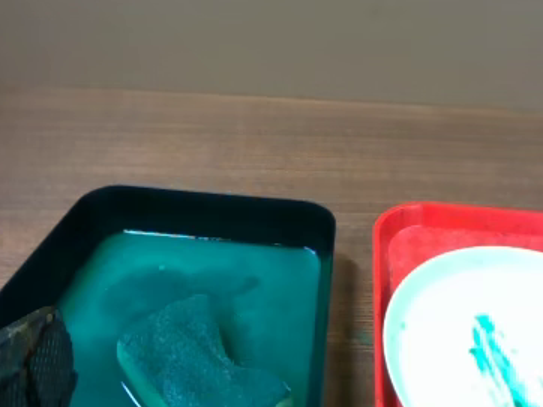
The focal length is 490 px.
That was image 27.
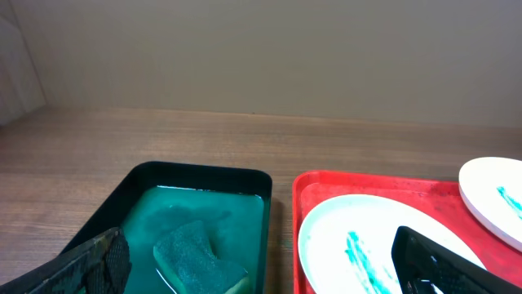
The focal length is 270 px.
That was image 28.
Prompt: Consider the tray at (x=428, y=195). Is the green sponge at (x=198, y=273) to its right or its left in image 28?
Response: left

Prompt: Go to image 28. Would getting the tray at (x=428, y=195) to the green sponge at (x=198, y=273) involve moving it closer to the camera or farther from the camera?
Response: closer

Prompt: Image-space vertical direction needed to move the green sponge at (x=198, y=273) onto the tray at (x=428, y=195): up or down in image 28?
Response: up

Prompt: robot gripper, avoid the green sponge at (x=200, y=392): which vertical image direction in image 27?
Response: up

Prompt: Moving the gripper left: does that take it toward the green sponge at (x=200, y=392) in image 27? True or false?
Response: true

